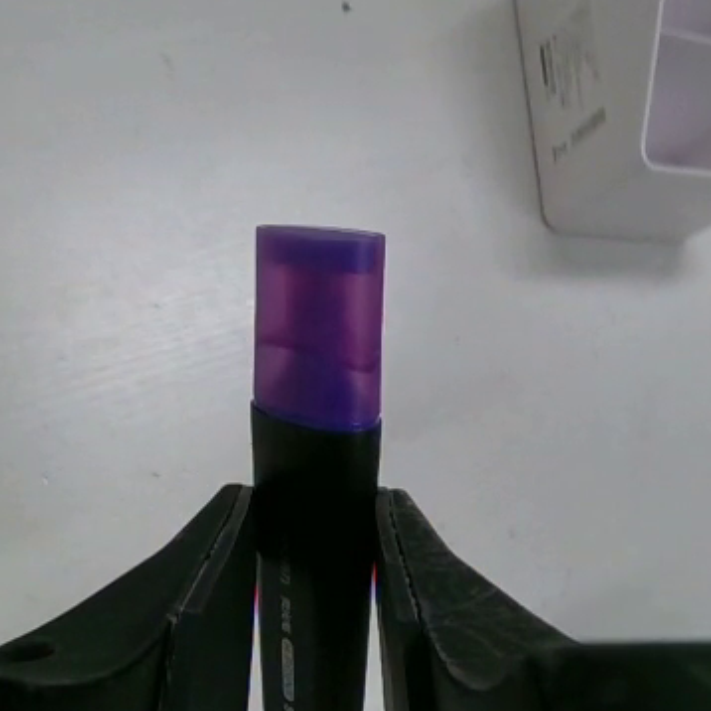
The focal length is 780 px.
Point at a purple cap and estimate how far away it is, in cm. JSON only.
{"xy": [322, 277], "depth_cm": 12.4}
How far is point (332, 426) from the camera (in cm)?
13.0
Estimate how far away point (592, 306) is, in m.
0.384
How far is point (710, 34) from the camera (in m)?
0.379
